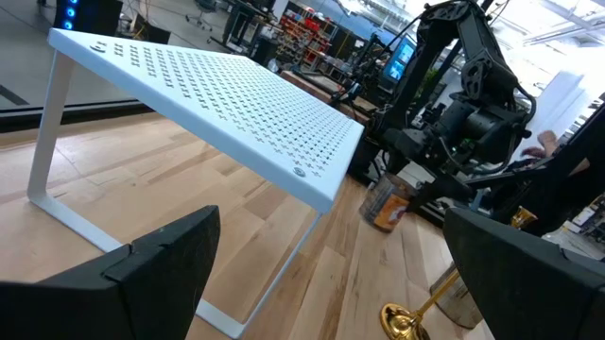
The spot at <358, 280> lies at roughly 15.3 in from the camera.
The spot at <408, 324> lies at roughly 13.9 in from the camera.
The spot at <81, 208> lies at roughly 11.4 in from the camera.
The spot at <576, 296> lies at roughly 2.4 in from the camera.
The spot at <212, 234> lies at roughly 3.9 in from the camera.
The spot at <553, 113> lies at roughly 129.4 in from the camera.
